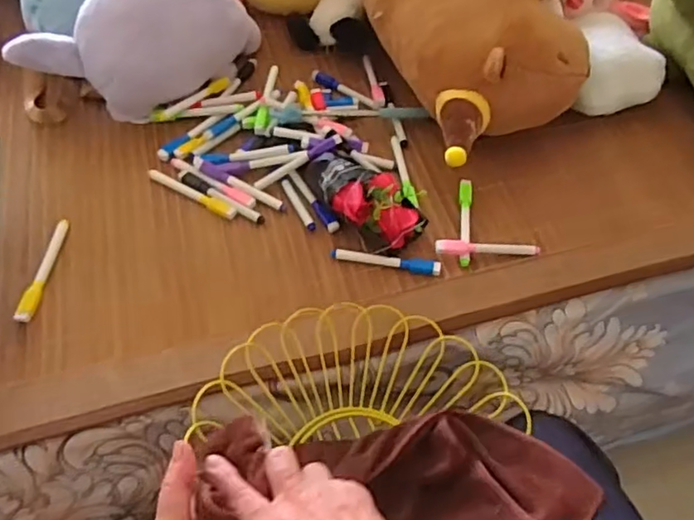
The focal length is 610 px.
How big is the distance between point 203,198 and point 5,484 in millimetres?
313

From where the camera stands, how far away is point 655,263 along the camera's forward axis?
2.082 ft

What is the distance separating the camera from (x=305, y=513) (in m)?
0.437

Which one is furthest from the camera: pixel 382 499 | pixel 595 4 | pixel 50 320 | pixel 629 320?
pixel 595 4

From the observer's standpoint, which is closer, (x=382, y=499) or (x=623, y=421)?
(x=382, y=499)

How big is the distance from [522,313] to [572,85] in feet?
0.903

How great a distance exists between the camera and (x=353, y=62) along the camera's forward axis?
81.2 centimetres

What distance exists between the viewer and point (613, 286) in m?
0.632

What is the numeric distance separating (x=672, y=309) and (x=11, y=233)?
704 millimetres

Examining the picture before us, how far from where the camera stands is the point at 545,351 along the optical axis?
63.1cm

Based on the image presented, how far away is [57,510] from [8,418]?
3.81 inches

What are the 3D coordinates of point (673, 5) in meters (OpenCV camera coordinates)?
(0.411, -0.320, 0.726)

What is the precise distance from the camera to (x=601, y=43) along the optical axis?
752 millimetres

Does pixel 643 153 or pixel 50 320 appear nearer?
pixel 50 320

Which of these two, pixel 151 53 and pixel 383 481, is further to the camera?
pixel 151 53

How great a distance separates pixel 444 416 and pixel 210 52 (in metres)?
0.497

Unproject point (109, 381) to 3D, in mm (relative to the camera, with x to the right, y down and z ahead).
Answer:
(-207, 105, 563)

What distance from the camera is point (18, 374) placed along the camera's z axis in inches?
22.17

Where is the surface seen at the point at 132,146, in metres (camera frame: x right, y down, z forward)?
(-0.248, -0.132, 0.721)

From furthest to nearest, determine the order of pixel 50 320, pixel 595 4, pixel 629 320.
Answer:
pixel 595 4 → pixel 629 320 → pixel 50 320

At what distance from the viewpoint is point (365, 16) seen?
778 mm

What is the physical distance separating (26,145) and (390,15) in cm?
44.2

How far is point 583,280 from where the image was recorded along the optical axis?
24.72 inches
